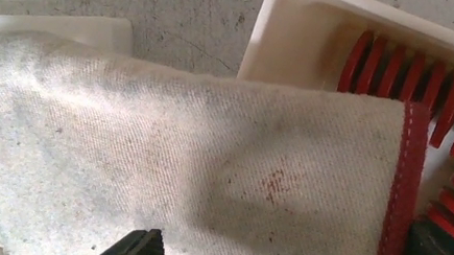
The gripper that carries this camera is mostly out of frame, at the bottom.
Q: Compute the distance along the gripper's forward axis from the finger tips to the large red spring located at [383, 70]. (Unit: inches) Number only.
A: 2.5
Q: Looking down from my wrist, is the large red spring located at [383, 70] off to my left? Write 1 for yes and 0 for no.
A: 0
